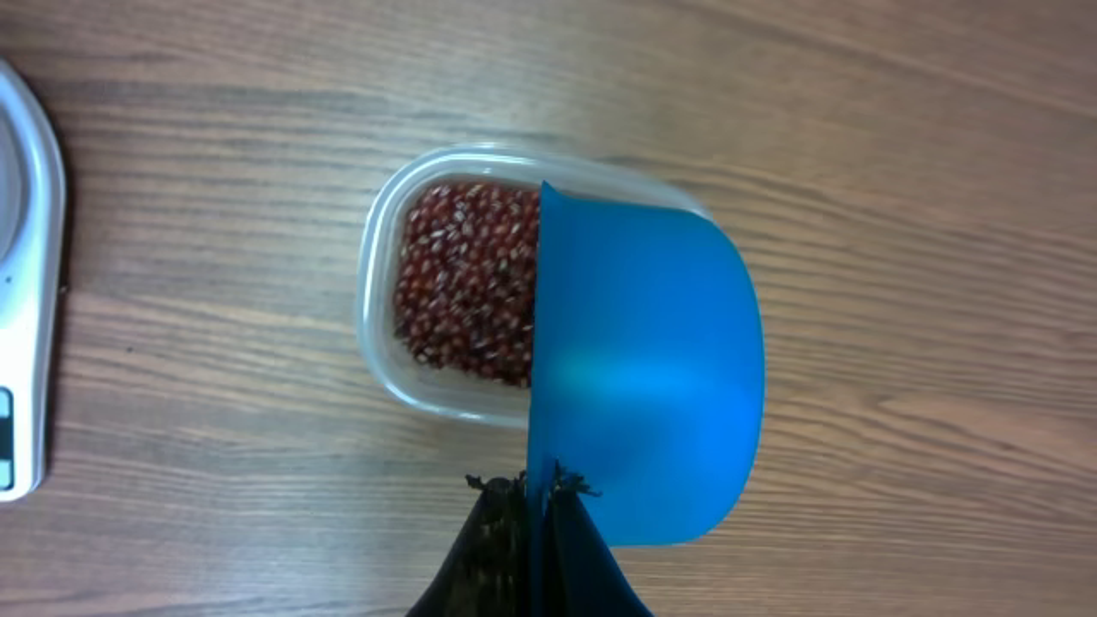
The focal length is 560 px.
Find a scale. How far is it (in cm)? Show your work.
Location: (31, 172)
Edge pixels: (32, 96), (32, 489)
Size in pixels = 489 - 96 = 393 px
Physical size ~ 18.6 cm
Distance = focal length * physical size / size in pixels = 560 * 18.6 / 393 = 26.5 cm
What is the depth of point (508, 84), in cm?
29.5
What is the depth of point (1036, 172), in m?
0.361
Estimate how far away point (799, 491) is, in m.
0.363
